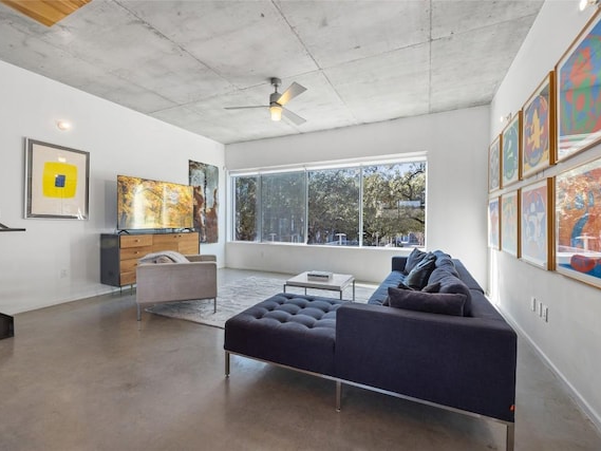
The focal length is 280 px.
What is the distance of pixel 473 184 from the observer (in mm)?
4658

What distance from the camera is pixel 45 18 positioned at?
2.24 m

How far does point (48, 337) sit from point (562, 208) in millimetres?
4584

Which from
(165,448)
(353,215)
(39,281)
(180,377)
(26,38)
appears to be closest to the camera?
(165,448)

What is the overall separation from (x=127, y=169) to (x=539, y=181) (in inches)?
214

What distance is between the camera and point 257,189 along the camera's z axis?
675 centimetres

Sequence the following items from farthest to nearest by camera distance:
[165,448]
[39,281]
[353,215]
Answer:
[353,215] > [39,281] > [165,448]

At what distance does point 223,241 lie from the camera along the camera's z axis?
6938 millimetres

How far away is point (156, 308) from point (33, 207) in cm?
201

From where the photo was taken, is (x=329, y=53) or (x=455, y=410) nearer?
(x=455, y=410)

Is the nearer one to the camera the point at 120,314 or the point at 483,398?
the point at 483,398

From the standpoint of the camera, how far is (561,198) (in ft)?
6.74

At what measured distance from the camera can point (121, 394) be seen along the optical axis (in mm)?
1900

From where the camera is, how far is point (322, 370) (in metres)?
1.82

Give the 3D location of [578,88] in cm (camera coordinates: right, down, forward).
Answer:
(178, -88, 184)

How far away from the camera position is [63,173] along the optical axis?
12.7 ft

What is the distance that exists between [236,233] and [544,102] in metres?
6.04

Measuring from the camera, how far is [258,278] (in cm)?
556

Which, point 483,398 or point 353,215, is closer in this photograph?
point 483,398

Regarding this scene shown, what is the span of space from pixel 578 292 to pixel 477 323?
0.97 meters

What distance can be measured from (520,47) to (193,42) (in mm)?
3459

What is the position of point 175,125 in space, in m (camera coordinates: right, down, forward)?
(-2.42, -1.94, 5.48)

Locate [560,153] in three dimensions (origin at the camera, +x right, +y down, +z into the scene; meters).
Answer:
(1.85, -0.51, 2.05)
